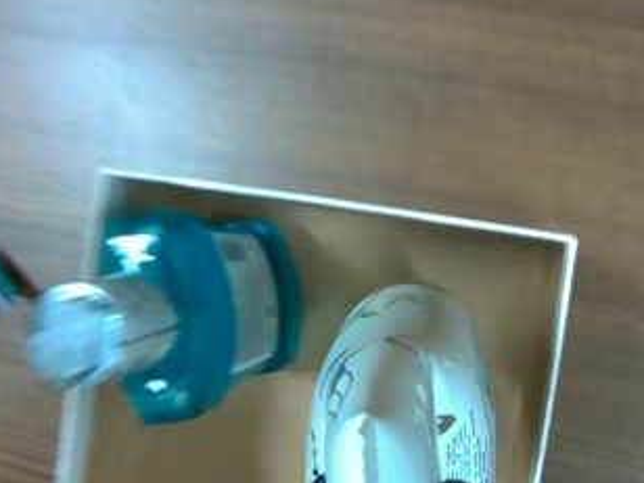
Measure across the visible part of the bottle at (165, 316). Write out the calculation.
Physical size ≈ 7.4 cm
Endpoints: (156, 424), (175, 211)
Size in the image = sqrt((175 - 156)^2 + (424 - 211)^2) = 214 px
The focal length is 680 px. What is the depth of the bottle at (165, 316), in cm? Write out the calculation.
Distance = focal length * physical size / size in the image = 680 * 7.4 / 214 = 23.5 cm
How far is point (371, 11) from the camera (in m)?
0.355
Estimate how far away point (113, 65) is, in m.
0.372
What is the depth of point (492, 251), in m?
0.346
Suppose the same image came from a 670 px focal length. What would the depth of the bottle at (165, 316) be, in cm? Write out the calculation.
Distance = focal length * physical size / size in the image = 670 * 7.4 / 214 = 23.2 cm
